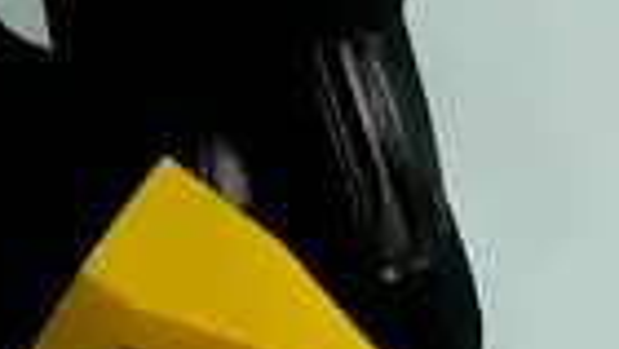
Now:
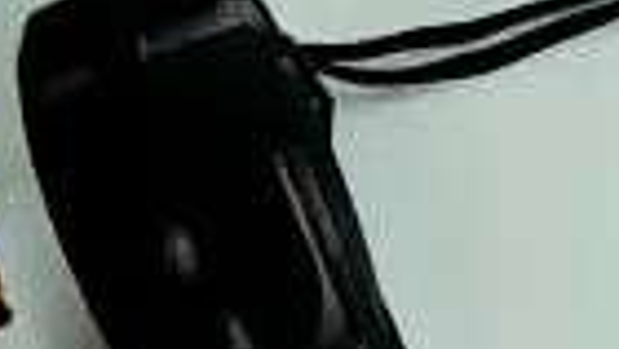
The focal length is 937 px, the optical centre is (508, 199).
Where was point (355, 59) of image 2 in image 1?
out of view
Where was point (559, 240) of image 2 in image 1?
out of view
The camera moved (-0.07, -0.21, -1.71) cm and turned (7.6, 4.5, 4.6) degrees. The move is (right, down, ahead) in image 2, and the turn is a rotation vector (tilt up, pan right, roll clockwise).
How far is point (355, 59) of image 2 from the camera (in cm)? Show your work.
In image 1: out of view, so can't triangulate
Estimated depth ≈ 25.3 cm
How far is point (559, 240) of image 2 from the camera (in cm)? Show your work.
In image 1: out of view, so can't triangulate
Estimated depth ≈ 20.8 cm
